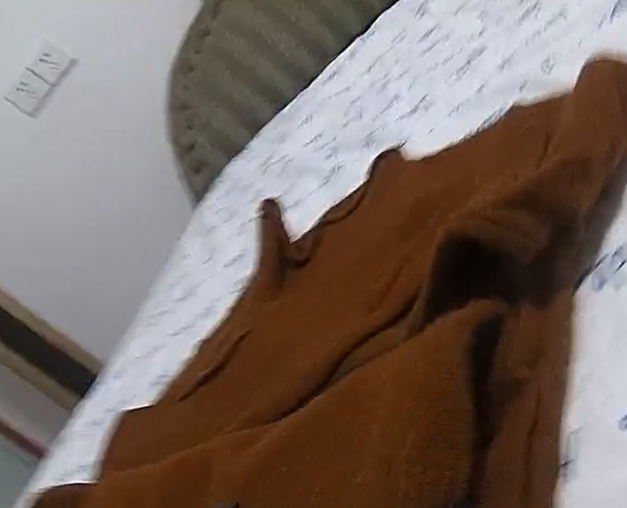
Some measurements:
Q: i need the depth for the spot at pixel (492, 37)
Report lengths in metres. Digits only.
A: 0.508
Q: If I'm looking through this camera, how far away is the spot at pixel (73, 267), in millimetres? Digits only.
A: 1530
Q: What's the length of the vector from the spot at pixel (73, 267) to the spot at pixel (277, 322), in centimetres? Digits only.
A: 126.1
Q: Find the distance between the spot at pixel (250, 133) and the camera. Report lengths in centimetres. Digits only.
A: 153.2
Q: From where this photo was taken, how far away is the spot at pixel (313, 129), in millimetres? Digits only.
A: 800
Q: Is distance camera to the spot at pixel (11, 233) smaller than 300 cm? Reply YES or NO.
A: YES
